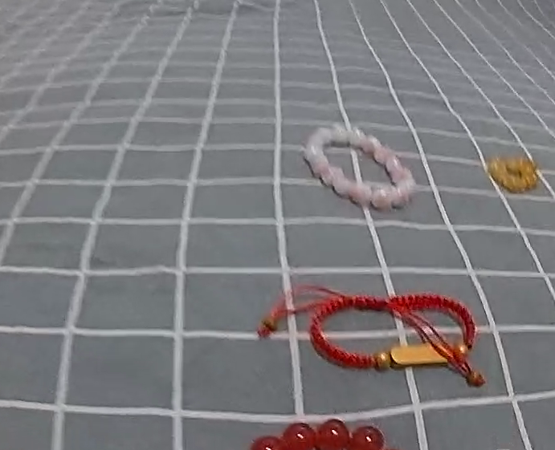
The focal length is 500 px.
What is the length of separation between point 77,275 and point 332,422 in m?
0.141

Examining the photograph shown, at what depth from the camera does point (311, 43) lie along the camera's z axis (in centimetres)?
49.7

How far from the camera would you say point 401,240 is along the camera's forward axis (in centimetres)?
26.5

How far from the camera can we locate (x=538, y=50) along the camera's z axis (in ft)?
2.035

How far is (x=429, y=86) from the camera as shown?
446 mm

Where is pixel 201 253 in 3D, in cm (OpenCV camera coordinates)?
(-3.8, 1.4, 24.6)

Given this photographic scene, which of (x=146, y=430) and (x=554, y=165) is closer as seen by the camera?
(x=146, y=430)

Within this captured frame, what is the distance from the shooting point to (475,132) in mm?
380

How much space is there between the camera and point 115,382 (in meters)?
0.190

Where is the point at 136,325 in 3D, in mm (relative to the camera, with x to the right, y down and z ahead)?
(-63, 43, 212)

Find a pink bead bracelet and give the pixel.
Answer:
[358,167]

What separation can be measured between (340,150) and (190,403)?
7.93 inches

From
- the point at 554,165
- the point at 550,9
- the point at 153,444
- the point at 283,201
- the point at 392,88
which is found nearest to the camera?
the point at 153,444

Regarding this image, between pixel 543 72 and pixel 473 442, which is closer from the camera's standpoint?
pixel 473 442

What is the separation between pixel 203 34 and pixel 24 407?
1.401 feet

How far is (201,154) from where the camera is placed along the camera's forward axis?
0.315 m

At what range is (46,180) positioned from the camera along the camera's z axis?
286 mm

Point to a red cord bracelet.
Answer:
(389, 330)

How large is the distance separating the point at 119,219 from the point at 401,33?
0.454 metres
